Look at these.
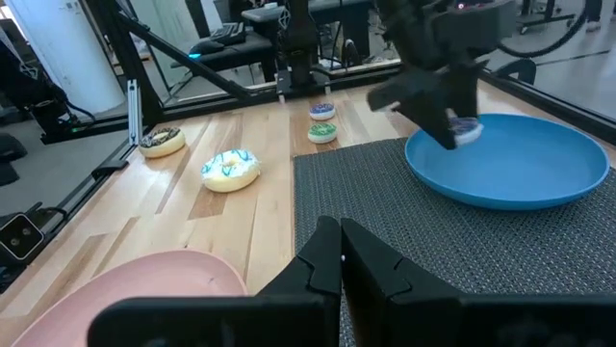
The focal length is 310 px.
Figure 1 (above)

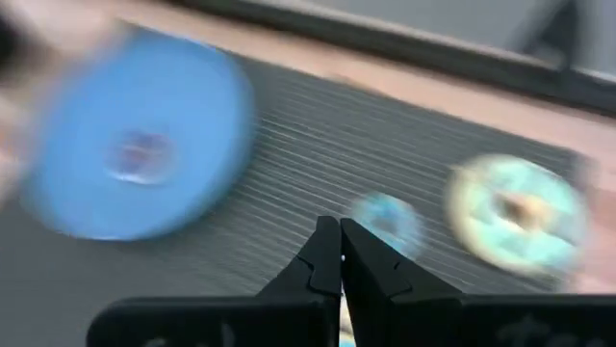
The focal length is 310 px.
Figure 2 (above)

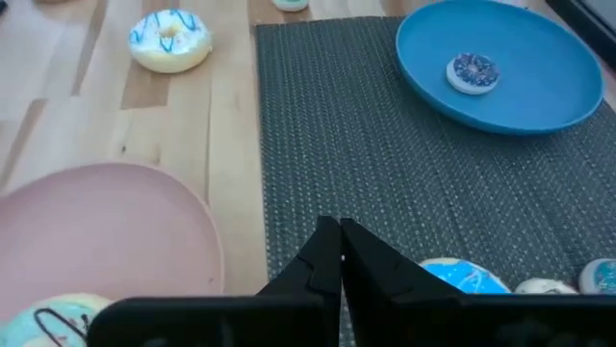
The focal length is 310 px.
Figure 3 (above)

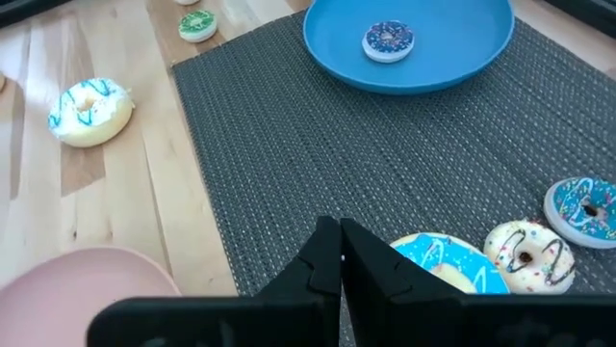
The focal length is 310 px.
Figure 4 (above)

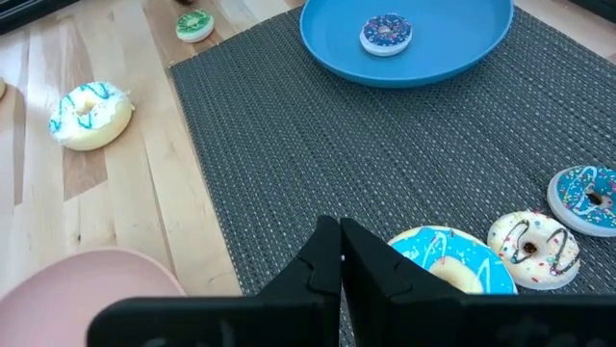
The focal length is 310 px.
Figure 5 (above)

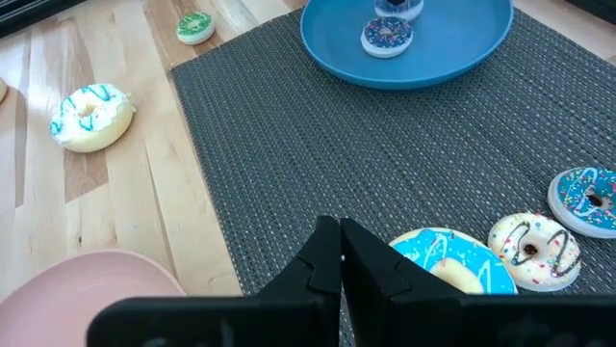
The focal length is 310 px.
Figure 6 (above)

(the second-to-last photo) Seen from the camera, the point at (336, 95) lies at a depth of 12.2 inches.
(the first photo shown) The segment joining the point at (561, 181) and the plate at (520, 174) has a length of 1.5 inches.
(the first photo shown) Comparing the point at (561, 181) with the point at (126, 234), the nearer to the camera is the point at (561, 181).
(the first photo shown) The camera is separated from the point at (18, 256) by 14.1 inches.
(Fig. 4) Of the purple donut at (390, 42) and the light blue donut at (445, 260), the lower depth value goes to the light blue donut.
